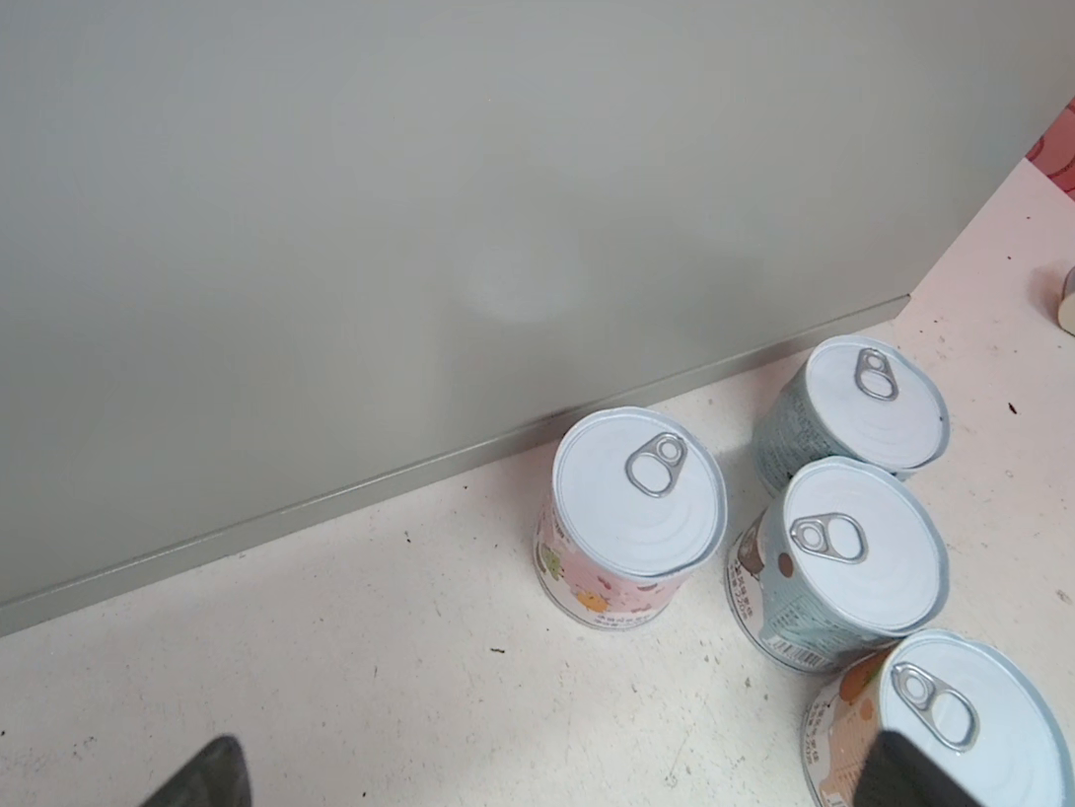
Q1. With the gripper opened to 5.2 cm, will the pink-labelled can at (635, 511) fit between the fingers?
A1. no

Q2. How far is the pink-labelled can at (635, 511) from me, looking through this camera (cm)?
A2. 27.0 cm

